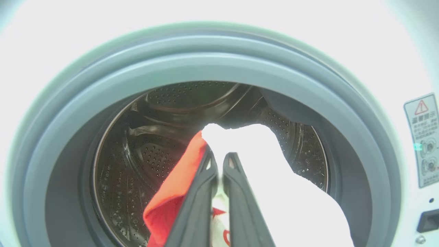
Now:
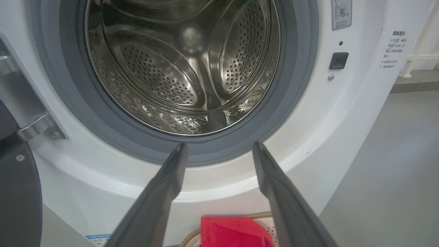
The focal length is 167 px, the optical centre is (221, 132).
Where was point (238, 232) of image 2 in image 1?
out of view
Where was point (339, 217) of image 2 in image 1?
out of view
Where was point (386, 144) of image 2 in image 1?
out of view
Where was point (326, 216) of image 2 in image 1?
out of view
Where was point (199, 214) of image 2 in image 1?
out of view
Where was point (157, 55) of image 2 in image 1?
[178, 152]
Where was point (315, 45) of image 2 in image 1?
[397, 209]
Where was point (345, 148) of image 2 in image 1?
out of view
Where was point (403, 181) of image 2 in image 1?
out of view
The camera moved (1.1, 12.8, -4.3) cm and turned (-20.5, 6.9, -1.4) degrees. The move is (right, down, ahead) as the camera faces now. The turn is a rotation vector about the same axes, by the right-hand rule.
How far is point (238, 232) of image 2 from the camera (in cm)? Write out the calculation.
In image 1: out of view, so can't triangulate
Depth by eye ~ 37.2 cm
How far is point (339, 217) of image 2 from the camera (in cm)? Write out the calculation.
In image 1: out of view, so can't triangulate
Depth by eye ~ 52.9 cm
